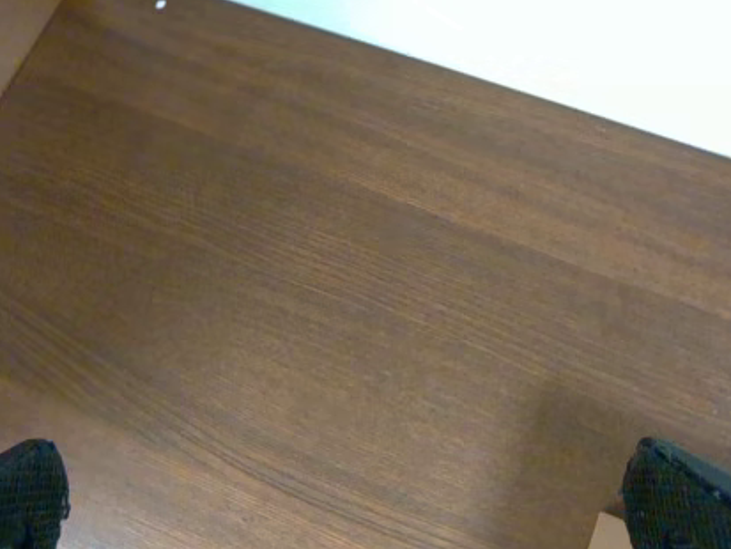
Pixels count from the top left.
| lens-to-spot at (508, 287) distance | 0.502 m. |
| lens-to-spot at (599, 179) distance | 0.529 m. |
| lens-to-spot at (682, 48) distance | 0.444 m. |
